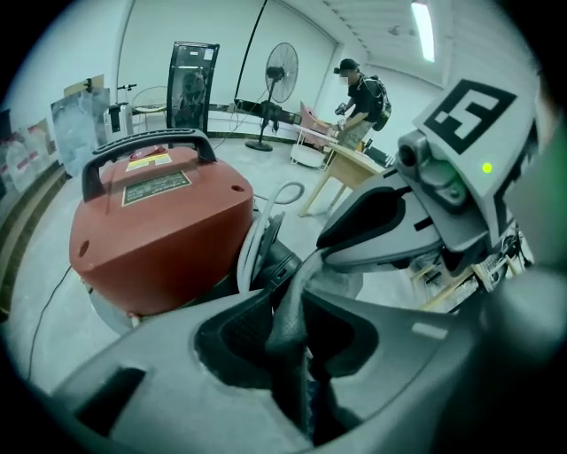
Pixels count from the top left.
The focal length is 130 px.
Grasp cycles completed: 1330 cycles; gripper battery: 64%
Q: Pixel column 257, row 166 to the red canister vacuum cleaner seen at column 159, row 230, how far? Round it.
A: 138 centimetres
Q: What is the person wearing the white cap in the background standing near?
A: The person's cap is black rather than white, and the person is standing near a table.
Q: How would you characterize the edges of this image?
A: Dark, with fisheye distortion
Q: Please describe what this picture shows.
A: A wide-angle view from a gripper shows a red machine with a black handle in a bright room, with a person standing near a table and a pedestal fan in the background.
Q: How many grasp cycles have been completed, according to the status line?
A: 1330 cycles
